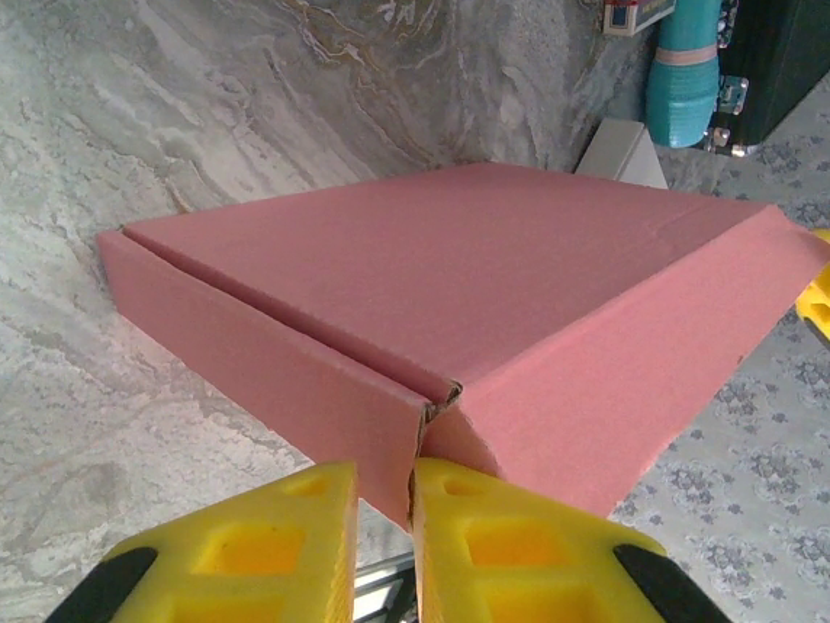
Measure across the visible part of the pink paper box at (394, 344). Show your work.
True size ≈ 17.9 cm
Edge pixels: (174, 353), (767, 331)
Size in the image = √((767 - 174)² + (353 - 331)²) = 593 px
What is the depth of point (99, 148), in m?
0.161
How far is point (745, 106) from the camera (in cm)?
41.5
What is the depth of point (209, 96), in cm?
17.9
